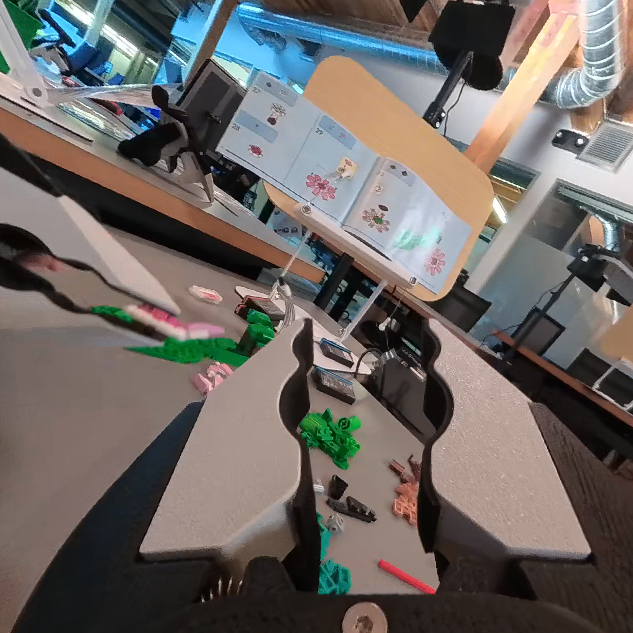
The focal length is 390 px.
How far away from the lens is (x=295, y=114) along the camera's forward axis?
1.883 feet

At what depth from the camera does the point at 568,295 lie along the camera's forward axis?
3.534 meters

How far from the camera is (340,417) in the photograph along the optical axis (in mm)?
396

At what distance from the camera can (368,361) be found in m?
0.711

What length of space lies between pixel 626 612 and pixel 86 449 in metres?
0.244

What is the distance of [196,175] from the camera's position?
77.5 cm

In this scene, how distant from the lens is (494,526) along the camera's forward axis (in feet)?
0.194

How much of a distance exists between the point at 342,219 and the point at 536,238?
403.9cm

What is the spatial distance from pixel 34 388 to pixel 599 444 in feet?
8.414

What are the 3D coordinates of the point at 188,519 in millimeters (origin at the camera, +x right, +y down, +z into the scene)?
(-22, 36, 68)

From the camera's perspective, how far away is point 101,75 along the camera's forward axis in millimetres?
5778

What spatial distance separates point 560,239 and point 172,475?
4.661m

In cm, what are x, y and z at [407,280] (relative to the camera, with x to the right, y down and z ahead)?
(14.5, -5.2, 59.1)

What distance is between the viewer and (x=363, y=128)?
0.592 meters

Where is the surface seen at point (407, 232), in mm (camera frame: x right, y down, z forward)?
(144, -124, 598)

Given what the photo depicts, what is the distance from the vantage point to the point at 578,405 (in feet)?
4.675

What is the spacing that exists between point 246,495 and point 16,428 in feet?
0.655
